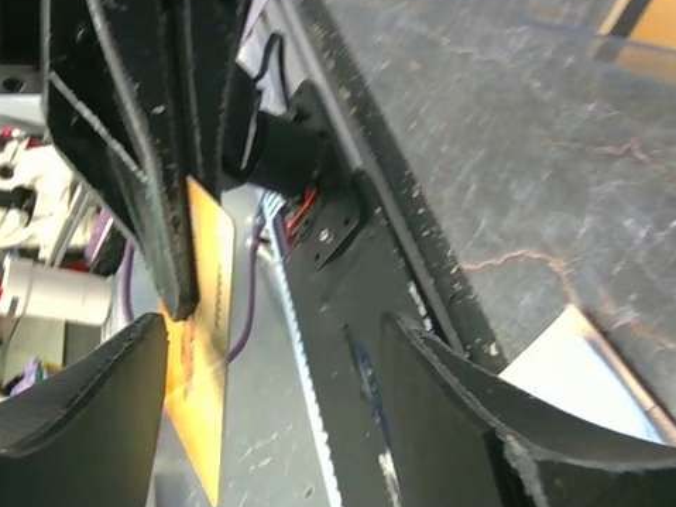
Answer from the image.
<question>Between the point at column 566, row 13 and the point at column 4, row 438, how far is it, in cm?</question>
<answer>36.7</answer>
<question>Checking: how far is the point at column 213, row 437 from my camera right now, in cm?</question>
<answer>15.9</answer>
<question>Where along the depth axis is the point at column 188, row 264, counting from the camera, in cm?</question>
<answer>14.9</answer>
<question>does the camera sit more than 3.4 centimetres from the point at column 4, row 438</question>
<answer>yes</answer>
<question>What's the z-distance of the point at column 566, row 13 from the camera, in cm?</question>
<answer>35.6</answer>
<question>Work out how far the point at column 292, row 191 is from the camera's viewpoint. I need it in cm.</question>
<answer>50.7</answer>
<question>Please report the distance between the lens and the point at column 315, row 435. I need it in cm.</question>
<answer>43.3</answer>
